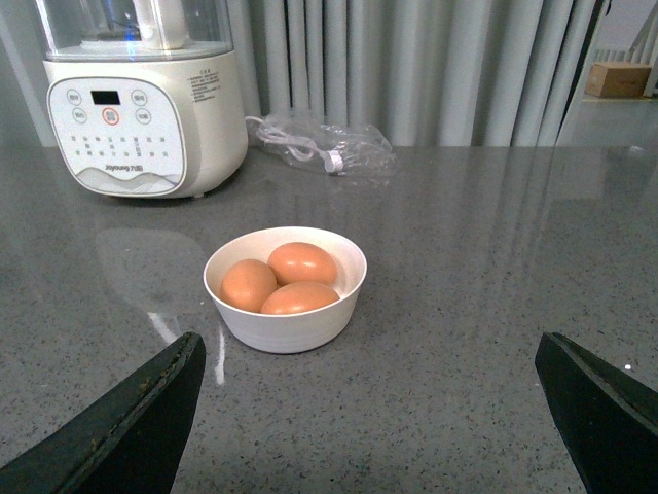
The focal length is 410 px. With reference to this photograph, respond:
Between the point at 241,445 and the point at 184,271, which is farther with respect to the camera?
the point at 184,271

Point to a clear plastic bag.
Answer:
(324, 144)

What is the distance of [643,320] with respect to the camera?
1.020 feet

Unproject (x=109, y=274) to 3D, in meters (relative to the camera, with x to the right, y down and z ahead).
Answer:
(-0.204, 0.020, 0.376)

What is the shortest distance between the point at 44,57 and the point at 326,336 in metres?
0.431

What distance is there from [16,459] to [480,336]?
28.7 cm

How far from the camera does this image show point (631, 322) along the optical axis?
0.309 metres

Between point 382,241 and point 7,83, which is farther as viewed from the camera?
point 7,83

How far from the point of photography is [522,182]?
56.2 cm

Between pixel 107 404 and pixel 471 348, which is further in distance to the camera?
pixel 471 348

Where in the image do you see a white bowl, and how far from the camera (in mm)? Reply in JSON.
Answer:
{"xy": [286, 322], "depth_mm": 254}

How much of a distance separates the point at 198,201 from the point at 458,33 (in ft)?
1.567

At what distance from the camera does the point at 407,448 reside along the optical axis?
0.223 m

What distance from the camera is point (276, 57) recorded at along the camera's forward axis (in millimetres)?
642

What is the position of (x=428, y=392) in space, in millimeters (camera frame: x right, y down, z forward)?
(61, 88, 255)

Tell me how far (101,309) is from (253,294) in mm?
141

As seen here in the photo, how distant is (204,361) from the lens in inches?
4.10

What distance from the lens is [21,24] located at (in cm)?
63.8

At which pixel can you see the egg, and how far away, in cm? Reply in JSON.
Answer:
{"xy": [300, 262], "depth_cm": 31.8}

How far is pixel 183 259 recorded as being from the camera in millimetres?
396
